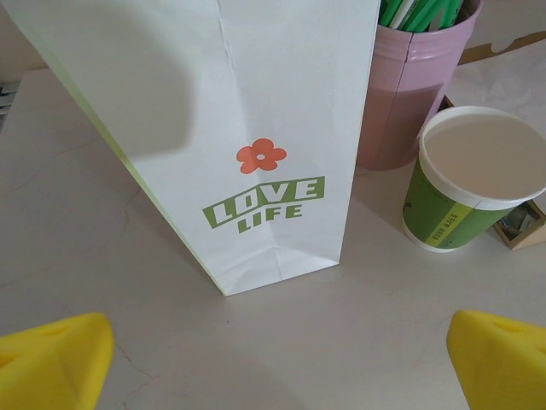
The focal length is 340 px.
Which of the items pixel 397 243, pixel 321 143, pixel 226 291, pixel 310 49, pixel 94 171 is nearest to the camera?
pixel 310 49

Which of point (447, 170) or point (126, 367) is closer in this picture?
point (447, 170)

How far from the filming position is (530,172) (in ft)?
0.737

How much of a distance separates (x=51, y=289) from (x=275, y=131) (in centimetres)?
28.7

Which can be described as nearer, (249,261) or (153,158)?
(153,158)

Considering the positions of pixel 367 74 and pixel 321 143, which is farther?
pixel 321 143

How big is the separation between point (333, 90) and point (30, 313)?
33.1 cm

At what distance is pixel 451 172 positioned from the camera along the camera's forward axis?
0.232m

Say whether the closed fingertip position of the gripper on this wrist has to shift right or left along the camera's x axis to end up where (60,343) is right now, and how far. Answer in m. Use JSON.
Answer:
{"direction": "left", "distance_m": 0.049}

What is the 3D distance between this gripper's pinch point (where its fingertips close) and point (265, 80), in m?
0.093

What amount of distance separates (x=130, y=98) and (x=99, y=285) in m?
0.252

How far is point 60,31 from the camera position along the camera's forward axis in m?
0.094

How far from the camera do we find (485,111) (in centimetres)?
25.2

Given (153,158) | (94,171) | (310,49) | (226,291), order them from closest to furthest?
(310,49)
(153,158)
(226,291)
(94,171)

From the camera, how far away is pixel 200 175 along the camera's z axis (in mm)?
167

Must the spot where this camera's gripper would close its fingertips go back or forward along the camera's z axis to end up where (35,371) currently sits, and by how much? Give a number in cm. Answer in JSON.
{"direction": "back", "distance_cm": 2.7}

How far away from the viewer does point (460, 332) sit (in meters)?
0.088

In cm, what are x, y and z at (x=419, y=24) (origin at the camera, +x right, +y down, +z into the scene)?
(10.1, -12.5, 23.1)

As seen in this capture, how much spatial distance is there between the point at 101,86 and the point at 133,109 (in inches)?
0.55

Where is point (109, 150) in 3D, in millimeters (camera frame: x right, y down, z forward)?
(-199, -65, 405)

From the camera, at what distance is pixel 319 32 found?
0.390 ft

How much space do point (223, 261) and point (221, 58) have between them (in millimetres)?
157

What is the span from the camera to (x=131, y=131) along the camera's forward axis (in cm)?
13.2

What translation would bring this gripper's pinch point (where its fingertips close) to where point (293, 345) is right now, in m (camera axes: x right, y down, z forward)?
(0.015, 0.081, 0.181)

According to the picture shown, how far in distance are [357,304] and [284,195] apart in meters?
0.140

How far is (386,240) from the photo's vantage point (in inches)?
12.55

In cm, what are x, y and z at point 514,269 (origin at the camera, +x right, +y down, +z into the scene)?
(21.4, 5.8, 29.5)
